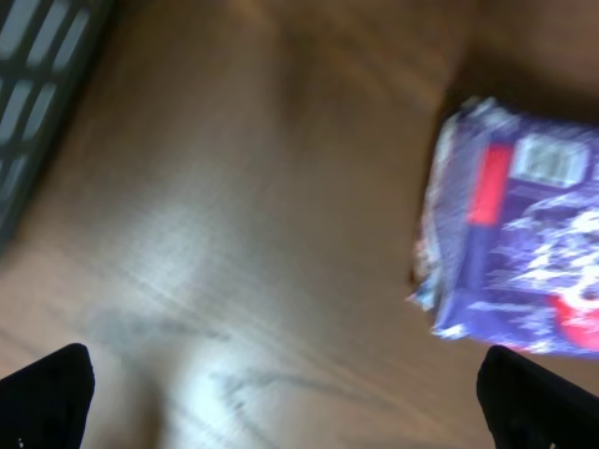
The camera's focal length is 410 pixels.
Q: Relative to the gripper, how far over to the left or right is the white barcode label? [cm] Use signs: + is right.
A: 13.1
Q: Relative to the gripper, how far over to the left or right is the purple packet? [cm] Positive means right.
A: 13.2
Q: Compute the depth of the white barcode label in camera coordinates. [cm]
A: 19.6
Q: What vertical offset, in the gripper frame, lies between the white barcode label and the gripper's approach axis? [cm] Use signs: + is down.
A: -1.4
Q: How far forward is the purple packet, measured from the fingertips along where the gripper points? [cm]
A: 10.5
